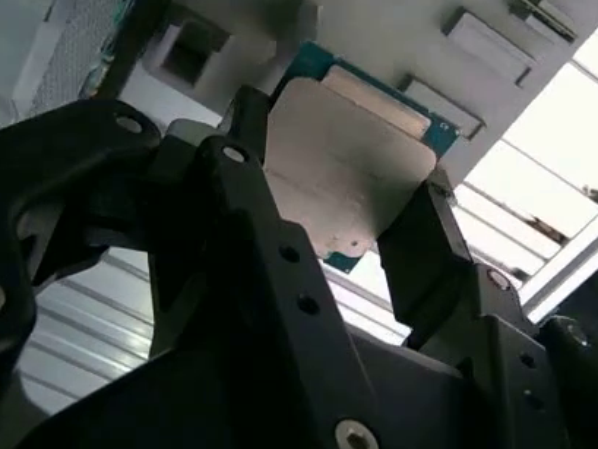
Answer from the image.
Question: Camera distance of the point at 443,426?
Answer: 8.1cm

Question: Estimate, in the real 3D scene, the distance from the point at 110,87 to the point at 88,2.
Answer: 12.7cm

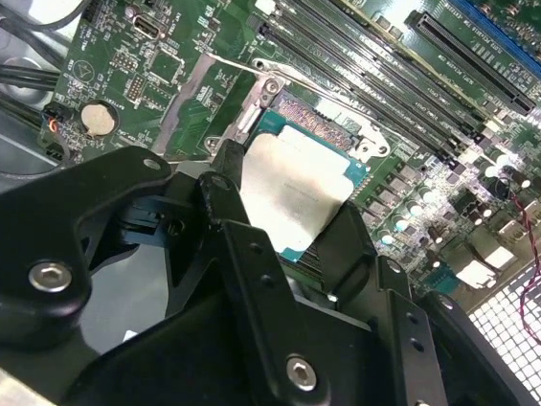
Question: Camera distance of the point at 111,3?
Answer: 20.4cm

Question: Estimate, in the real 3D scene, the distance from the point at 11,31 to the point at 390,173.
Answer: 25.2cm

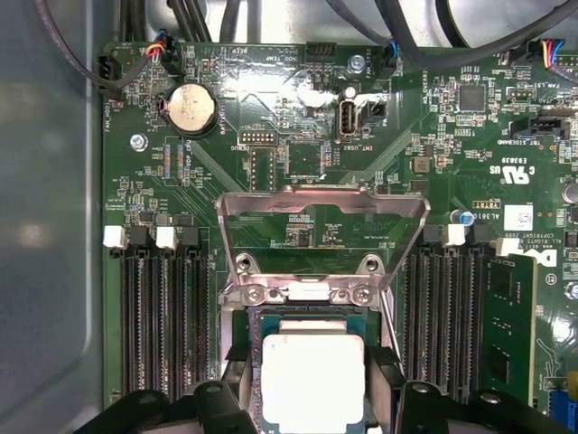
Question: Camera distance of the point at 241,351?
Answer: 14.1cm

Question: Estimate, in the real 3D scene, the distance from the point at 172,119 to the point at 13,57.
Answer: 5.6cm

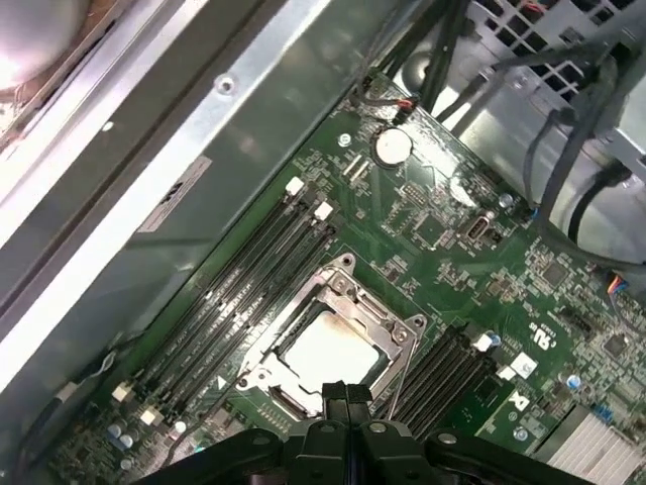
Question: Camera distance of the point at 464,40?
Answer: 25.1cm

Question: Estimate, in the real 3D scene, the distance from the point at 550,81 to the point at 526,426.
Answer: 21.1cm

